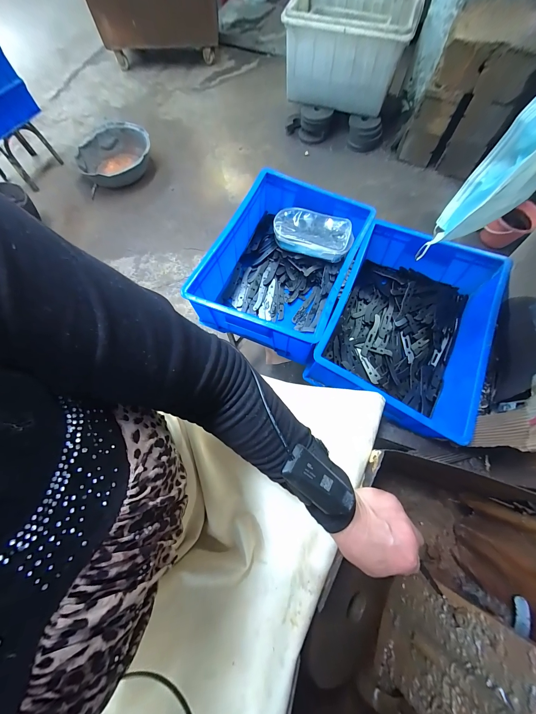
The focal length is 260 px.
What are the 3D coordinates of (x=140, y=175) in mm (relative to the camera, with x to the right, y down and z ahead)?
(-829, -1180, 1667)

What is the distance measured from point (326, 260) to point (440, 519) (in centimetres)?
61.3

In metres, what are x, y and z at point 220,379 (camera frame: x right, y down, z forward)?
(-0.042, 0.020, 0.227)

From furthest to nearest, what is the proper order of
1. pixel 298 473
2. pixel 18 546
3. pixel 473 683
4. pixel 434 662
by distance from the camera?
1. pixel 434 662
2. pixel 473 683
3. pixel 298 473
4. pixel 18 546

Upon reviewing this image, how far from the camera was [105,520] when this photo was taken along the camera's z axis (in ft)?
0.53

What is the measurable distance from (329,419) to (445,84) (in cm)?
194.9

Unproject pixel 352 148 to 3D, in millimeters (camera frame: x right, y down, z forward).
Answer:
(592, -1461, 1802)

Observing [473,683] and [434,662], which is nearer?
[473,683]

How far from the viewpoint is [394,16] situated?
4.834 feet

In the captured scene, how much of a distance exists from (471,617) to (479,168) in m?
0.59

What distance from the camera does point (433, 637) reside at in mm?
353

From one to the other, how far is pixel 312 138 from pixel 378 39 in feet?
1.70

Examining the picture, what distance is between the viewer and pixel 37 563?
134 millimetres

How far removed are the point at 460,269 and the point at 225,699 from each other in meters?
0.84

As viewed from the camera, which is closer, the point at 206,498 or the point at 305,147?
the point at 206,498

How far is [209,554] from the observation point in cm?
38.1

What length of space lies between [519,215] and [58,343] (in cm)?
198.1

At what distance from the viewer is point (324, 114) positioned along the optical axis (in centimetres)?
171.6

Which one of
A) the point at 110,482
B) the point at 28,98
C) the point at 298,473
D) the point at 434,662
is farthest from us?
the point at 28,98

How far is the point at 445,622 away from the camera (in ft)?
1.15

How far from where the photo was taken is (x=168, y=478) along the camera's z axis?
0.673 ft

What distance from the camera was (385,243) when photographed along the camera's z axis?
649 millimetres

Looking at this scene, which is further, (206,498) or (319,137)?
(319,137)
